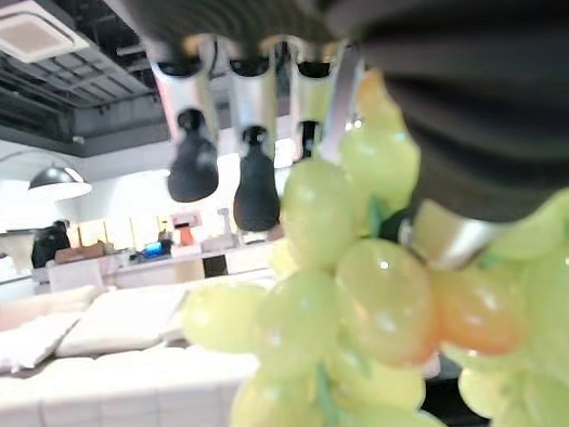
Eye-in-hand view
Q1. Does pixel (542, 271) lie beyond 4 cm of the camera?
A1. yes

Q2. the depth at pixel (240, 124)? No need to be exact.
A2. approximately 12 cm

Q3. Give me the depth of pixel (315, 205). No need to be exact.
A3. approximately 10 cm

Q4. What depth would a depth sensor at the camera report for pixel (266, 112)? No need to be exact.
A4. approximately 12 cm

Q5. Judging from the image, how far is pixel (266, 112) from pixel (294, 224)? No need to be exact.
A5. approximately 4 cm

